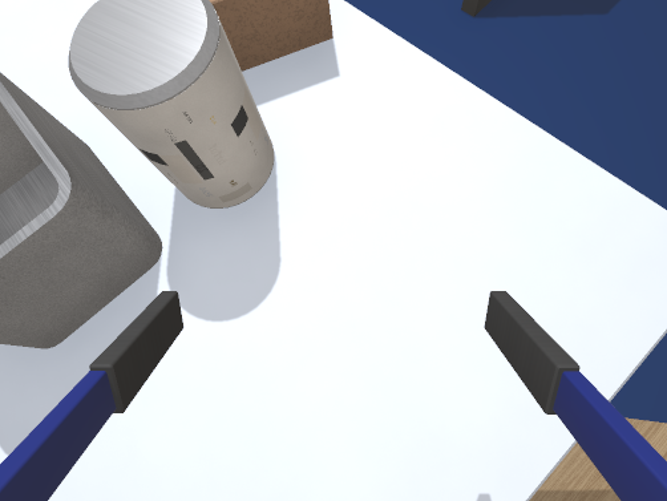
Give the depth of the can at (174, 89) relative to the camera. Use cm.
17.6 centimetres.
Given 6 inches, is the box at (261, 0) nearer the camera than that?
No.
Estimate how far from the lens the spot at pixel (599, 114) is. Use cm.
About 119.0 centimetres from the camera.
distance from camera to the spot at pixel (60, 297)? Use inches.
About 8.9 inches from the camera.
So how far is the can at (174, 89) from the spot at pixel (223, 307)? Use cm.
Close to 13.2 centimetres.
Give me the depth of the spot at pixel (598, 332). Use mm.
Around 224 millimetres.
